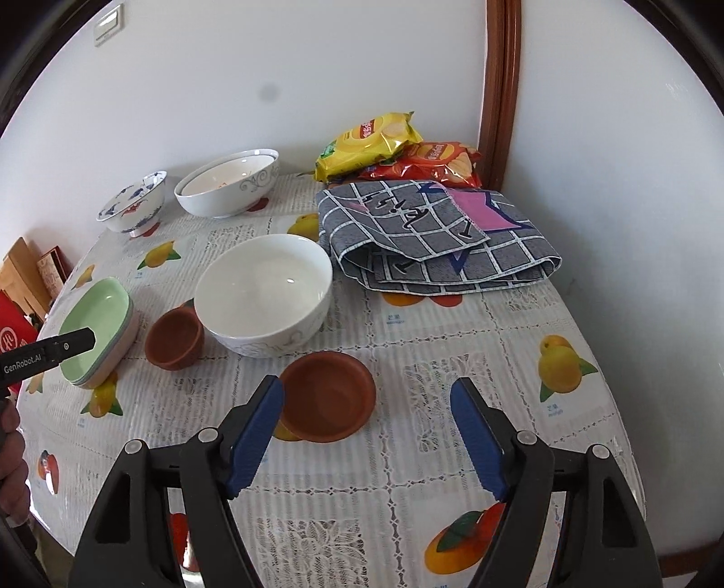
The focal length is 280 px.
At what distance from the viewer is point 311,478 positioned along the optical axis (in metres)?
0.170

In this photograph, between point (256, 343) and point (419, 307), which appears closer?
point (256, 343)

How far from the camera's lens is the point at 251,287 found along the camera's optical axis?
0.261 metres

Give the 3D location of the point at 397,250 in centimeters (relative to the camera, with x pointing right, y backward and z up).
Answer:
(2.8, -25.3, 5.3)

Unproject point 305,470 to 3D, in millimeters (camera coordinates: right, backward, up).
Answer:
(-45, -174, -117)

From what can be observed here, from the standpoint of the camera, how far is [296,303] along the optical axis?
0.875 ft

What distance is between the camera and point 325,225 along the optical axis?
28.4 cm

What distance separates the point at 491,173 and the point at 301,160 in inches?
16.49

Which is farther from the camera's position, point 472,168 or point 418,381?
point 472,168

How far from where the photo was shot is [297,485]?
167 mm

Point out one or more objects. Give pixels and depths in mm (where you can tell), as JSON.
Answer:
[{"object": "white bowl", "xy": [265, 294], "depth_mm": 268}, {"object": "small brown clay dish", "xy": [328, 396], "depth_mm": 198}, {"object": "blue-patterned bowl", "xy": [131, 208]}, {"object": "deeper brown clay bowl", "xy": [174, 339], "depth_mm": 232}, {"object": "fruit-print tablecloth", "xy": [453, 362], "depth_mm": 230}, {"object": "folded grey checked cloth", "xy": [435, 235], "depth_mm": 302}]

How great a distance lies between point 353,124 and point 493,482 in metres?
0.590

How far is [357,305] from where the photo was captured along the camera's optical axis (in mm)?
274

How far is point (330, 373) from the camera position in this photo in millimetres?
202

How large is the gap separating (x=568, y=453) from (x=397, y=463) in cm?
13.8

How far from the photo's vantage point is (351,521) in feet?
0.491

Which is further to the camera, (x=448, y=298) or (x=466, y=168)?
(x=466, y=168)

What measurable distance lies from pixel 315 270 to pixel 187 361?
147 millimetres
